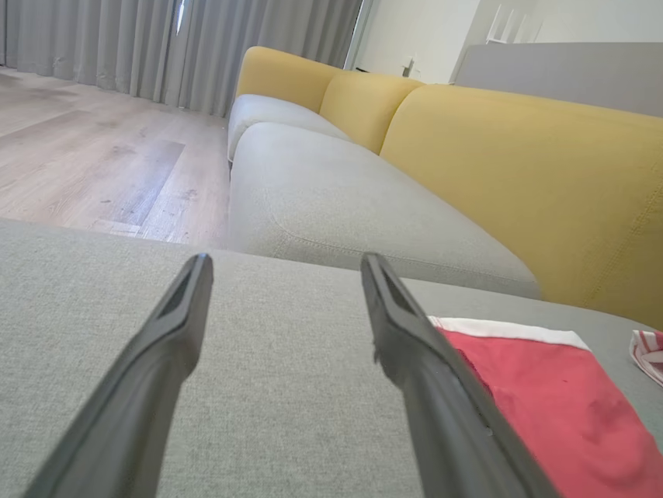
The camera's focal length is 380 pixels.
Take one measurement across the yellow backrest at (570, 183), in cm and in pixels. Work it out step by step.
True size: about 40.6 cm
Edges: (541, 289), (592, 106)
Size in pixels = sqrt((592 - 541)^2 + (289 - 106)^2) = 190 px
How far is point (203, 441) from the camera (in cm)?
19.4
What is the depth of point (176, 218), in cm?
131.9
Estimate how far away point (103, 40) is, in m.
3.127
